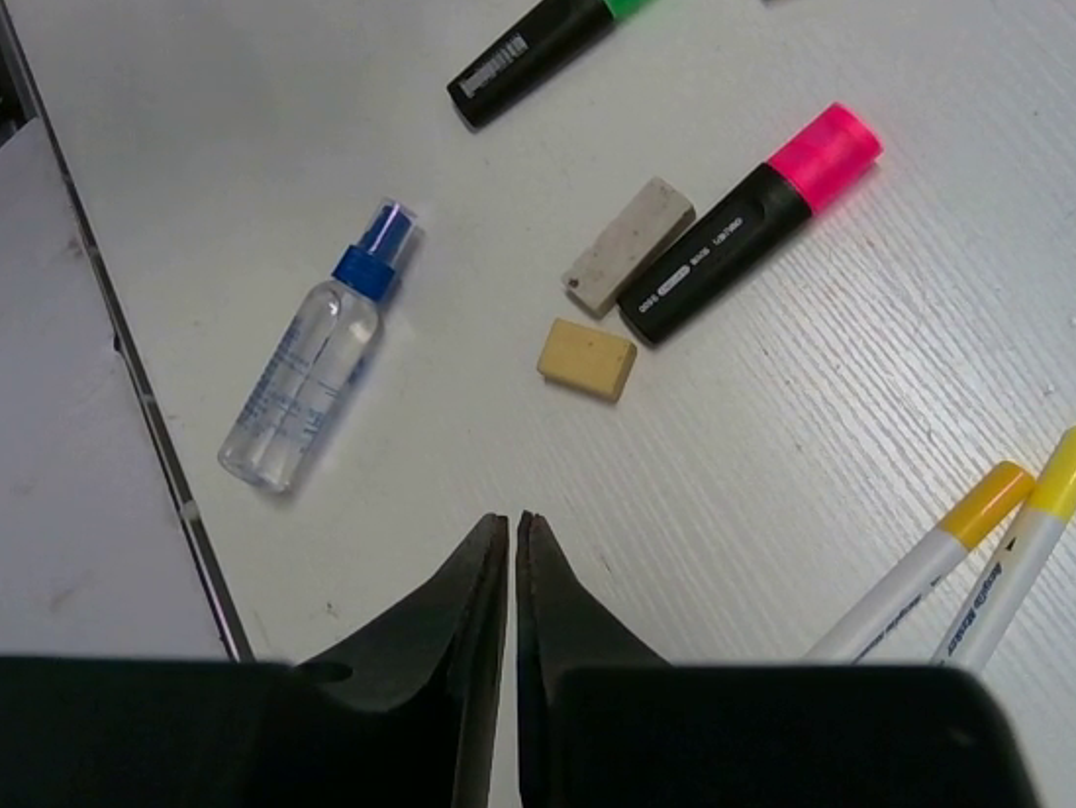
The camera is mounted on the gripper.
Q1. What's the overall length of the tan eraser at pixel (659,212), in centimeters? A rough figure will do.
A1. 6

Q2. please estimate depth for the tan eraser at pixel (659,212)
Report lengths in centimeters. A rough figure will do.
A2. 29

